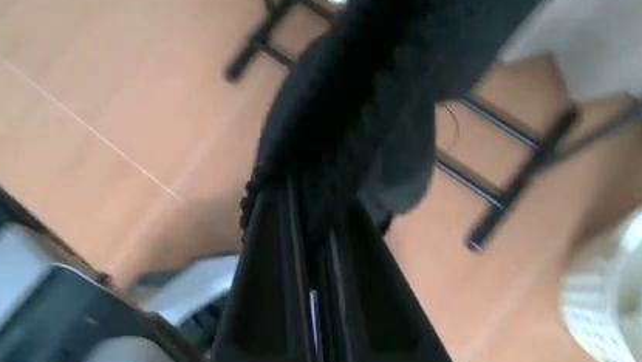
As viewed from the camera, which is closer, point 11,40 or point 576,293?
point 576,293

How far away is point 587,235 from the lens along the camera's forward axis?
1256 mm

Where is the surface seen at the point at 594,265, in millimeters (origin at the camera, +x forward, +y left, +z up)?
(1004, -513, -161)

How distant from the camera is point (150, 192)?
1.33m

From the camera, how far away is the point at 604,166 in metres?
1.29

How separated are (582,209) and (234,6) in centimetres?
103.6

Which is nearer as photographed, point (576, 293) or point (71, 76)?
point (576, 293)

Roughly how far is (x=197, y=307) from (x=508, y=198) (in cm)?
76.6

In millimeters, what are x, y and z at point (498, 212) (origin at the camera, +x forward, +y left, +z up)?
(1252, -417, -77)

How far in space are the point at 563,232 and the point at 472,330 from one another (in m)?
0.32

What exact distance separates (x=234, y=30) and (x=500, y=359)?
42.76 inches

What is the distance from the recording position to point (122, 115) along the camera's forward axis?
1381 millimetres

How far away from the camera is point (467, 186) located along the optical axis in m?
1.29

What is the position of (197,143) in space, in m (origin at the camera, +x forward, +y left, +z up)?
(1.353, 0.336, 0.103)

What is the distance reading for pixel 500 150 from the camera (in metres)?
1.31

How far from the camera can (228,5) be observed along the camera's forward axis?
1.43m

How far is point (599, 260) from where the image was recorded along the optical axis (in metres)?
0.99

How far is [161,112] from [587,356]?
122.1 cm

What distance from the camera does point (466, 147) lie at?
1313 millimetres

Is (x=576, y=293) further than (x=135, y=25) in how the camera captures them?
No

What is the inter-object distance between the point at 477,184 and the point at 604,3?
447 mm
